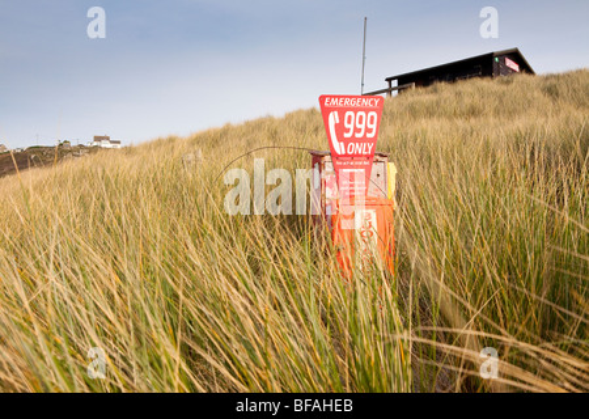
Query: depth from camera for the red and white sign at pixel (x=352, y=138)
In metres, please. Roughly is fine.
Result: Estimated at 2.66 m.
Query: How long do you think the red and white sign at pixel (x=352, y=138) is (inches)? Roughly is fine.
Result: Around 23 in long.
